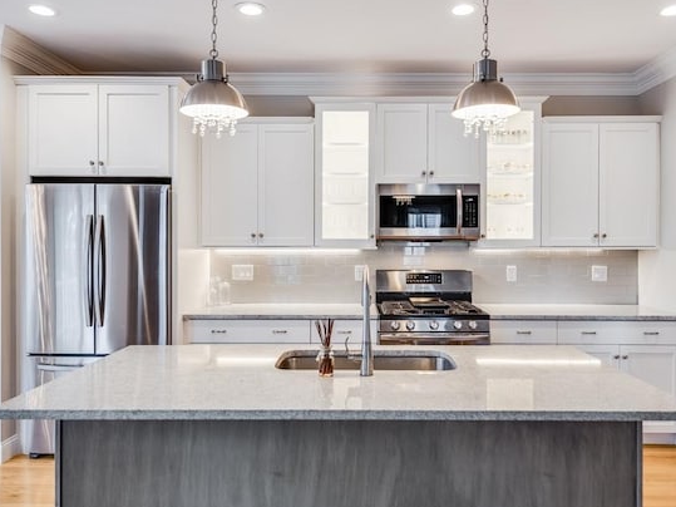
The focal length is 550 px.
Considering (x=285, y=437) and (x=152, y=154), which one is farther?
(x=152, y=154)

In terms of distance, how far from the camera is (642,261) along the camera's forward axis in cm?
432

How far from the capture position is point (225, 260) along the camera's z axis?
177 inches

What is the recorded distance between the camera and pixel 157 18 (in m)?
3.37

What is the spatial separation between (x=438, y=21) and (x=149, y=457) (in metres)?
2.86

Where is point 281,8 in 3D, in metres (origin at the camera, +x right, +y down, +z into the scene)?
(-0.33, -1.43, 3.19)

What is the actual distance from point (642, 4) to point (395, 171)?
185cm

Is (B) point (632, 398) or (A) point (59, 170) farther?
(A) point (59, 170)

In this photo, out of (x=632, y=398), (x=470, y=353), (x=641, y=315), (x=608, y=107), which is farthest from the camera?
(x=608, y=107)

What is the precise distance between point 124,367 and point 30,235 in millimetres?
1918

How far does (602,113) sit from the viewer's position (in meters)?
4.38

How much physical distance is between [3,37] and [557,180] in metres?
3.92

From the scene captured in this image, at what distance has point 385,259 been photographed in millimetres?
4455

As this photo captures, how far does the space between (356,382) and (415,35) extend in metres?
2.51

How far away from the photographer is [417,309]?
3.93m

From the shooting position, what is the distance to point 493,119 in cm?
227

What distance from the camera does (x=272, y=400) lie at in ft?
5.64

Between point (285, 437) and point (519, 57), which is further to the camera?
point (519, 57)

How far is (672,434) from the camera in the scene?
3836 millimetres

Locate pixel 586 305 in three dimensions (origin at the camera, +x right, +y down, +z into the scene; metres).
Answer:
(1.99, 0.42, 4.33)

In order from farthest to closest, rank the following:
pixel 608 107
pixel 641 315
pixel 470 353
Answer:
pixel 608 107 → pixel 641 315 → pixel 470 353

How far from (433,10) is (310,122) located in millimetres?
1307

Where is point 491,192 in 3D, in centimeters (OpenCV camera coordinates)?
(117, -47, 416)
